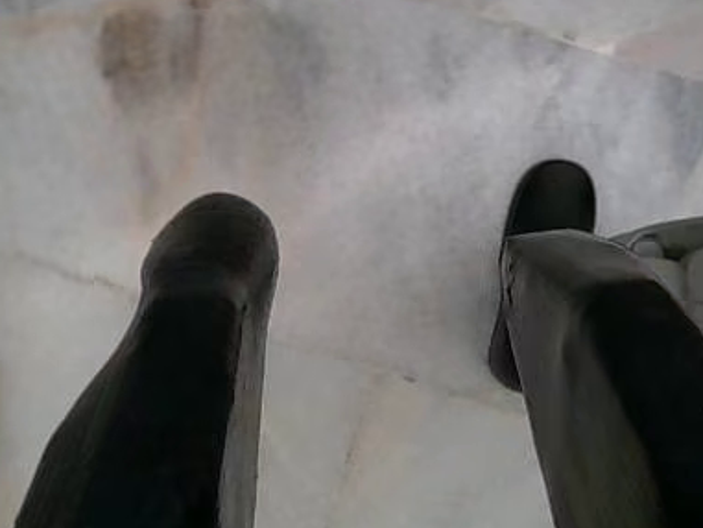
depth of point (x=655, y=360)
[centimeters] 6.6 cm.
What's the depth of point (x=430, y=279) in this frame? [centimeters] 63.6 cm.
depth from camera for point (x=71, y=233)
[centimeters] 65.7 cm.
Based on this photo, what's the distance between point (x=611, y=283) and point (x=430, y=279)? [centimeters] 56.3 cm.
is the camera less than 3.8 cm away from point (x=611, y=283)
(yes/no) No.
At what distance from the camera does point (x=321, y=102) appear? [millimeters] 629 mm.
